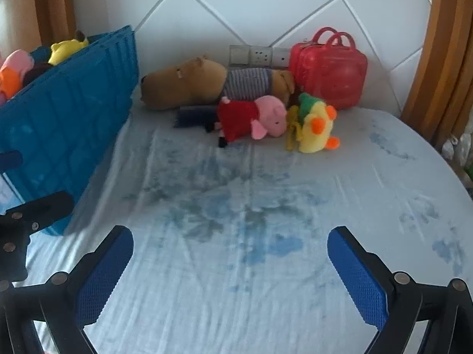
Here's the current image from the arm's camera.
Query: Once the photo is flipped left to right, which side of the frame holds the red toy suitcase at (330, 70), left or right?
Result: Left
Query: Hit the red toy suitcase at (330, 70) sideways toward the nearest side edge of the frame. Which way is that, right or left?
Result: Right
